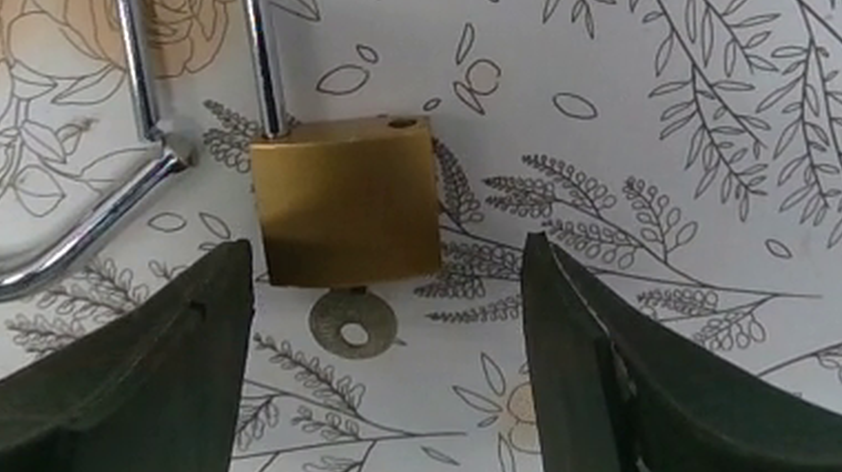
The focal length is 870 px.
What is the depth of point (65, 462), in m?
0.065
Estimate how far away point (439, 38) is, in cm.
14.4
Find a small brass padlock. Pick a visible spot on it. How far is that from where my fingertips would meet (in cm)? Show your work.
Where the fingertips would meet: pixel (387, 259), depth ≈ 14.9 cm
Small brass padlock: pixel (346, 191), depth ≈ 14.1 cm
Ahead = object depth - fingertip depth = 14.1 - 14.9 = -0.8 cm
Right of the fingertips ≈ -0.6 cm
Down from the fingertips ≈ -1.2 cm
Straight-line distance = √(ahead² + right² + down²) = √((-0.8)² + (-0.6)² + (-1.2)²) = 1.6 cm
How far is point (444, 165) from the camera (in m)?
0.152
